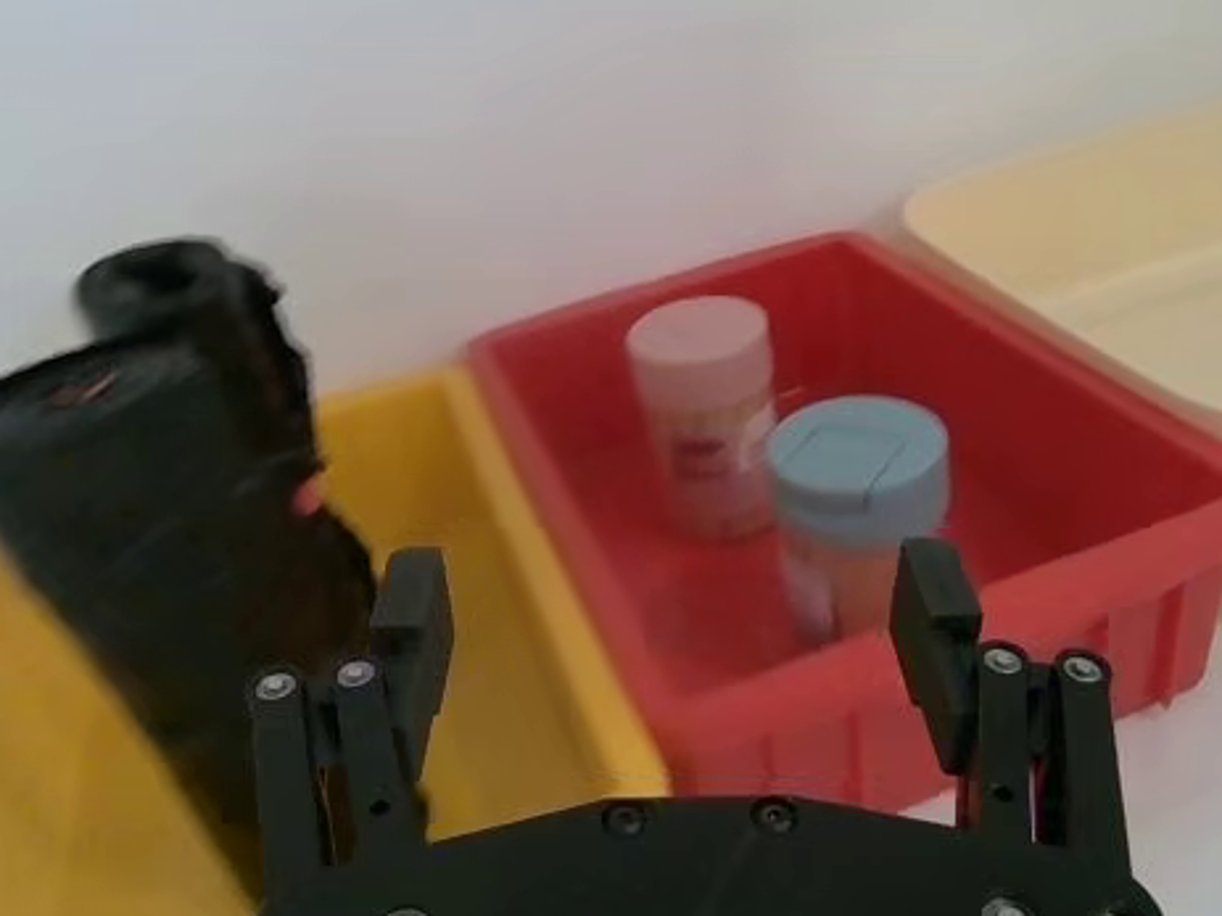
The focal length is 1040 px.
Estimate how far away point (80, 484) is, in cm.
19.7
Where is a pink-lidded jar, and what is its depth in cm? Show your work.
Position in the image: (700, 352)
Edges: (691, 298), (728, 538)
Size in the image = √((728 − 691)² + (538 − 298)²) = 243 px
True size ≈ 9.2 cm
Depth = focal length × true size ÷ size in the image = 1040 × 9.2 ÷ 243 = 39.4 cm
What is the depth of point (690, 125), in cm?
43.6
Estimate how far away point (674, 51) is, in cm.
42.0
